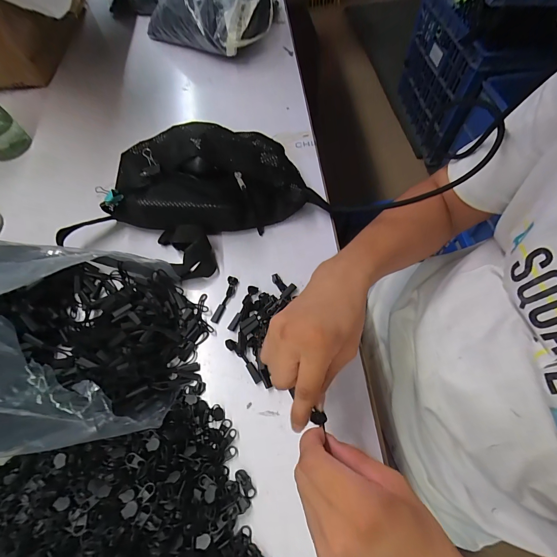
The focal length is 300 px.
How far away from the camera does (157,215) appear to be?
0.400 m

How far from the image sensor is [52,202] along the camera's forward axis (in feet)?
1.954

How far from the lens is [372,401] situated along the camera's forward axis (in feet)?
1.063

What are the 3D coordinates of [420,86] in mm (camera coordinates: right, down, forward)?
(697, -941, 1486)

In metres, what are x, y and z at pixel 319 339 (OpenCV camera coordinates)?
(0.030, 0.044, 0.222)

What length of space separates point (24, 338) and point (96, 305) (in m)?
0.078

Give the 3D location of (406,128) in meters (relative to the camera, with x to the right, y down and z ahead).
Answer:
(0.712, -0.836, 1.686)

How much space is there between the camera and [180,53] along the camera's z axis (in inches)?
25.86

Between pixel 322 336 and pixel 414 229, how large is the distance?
0.185 m

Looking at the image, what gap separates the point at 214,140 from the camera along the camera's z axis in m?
0.375

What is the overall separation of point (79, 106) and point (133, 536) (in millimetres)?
742

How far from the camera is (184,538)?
10.28 inches

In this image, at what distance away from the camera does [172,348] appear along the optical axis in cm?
35.4

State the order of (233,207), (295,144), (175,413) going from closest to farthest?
(175,413) < (233,207) < (295,144)

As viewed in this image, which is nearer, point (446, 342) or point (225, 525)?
point (225, 525)

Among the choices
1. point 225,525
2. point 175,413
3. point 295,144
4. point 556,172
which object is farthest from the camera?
point 295,144

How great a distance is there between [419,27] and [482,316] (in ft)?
5.800

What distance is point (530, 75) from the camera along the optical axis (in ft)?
3.461

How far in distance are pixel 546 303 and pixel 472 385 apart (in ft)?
0.365

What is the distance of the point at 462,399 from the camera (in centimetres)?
31.5

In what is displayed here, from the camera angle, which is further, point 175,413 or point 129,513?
point 175,413

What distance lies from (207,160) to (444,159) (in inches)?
55.34

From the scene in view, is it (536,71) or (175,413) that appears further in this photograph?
(536,71)
